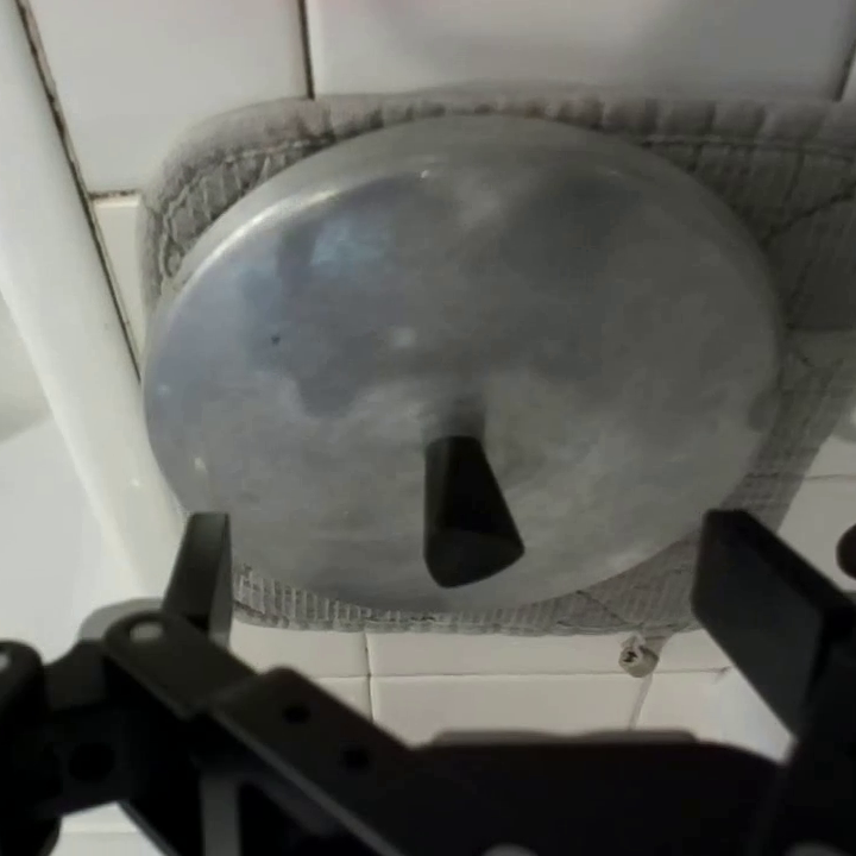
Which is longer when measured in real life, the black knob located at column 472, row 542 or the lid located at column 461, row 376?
the lid
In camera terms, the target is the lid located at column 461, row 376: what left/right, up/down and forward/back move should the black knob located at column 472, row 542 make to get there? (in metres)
0.001 m left, 0.036 m up, 0.009 m forward
